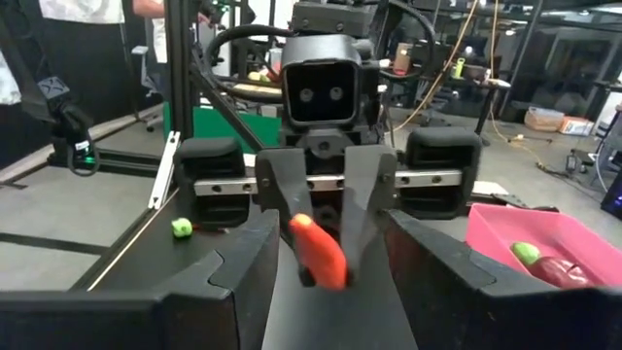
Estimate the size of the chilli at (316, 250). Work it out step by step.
Actual span ≈ 3.6 cm
Endpoints: (292, 217), (344, 287)
Span in the image = √((344 − 292)² + (287 − 217)²) = 87 px
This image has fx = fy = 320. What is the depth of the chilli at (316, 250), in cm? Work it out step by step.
Depth = focal length × actual span / span in the image = 320 × 3.6 / 87 = 13.2 cm
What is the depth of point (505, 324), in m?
0.052
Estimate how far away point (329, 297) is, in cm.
41.1
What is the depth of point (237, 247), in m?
0.077
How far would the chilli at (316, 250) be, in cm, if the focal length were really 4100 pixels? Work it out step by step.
Depth = focal length × actual span / span in the image = 4100 × 3.6 / 87 = 169.7 cm
